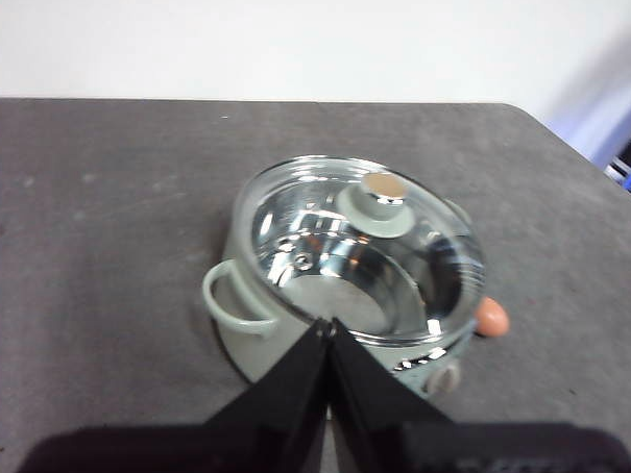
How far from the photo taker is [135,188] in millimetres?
600

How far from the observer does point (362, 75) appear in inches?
35.57

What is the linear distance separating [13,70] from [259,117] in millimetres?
349

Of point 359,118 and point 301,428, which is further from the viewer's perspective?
point 359,118

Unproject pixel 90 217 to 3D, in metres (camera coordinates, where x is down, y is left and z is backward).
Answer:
(-0.022, 0.255, -0.546)

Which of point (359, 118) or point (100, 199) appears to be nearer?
point (100, 199)

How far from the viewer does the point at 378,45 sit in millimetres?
867

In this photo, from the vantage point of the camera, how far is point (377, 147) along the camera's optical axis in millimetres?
830

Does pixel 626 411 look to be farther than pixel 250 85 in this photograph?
No

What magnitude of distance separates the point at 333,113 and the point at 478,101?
1.337ft

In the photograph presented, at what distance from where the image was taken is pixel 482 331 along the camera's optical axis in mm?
552

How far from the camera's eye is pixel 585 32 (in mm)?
1060

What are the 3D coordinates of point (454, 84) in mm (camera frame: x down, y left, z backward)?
(-328, -299, -1019)

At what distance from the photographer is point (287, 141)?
2.527ft

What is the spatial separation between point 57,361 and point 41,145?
1.067 ft

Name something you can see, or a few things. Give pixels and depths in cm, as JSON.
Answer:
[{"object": "egg", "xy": [491, 317], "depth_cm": 54.4}, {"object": "pot", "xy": [247, 341], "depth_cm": 38.9}, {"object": "lid", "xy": [362, 247], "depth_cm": 52.8}]

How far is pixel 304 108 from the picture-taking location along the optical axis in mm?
864

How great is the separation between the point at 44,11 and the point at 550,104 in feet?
3.657
